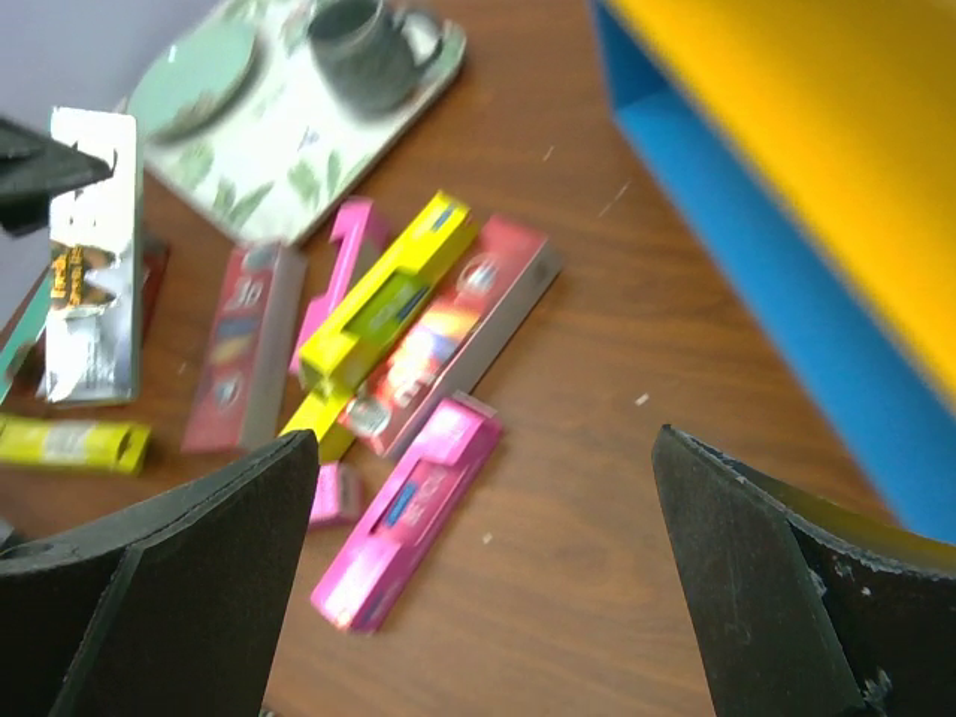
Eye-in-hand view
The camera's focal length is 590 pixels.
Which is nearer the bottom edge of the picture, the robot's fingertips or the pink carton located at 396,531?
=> The pink carton located at 396,531
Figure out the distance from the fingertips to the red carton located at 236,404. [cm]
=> 37.2cm
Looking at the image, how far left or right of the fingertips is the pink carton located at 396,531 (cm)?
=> Left 6.0cm
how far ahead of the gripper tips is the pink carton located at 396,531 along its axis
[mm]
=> 83mm
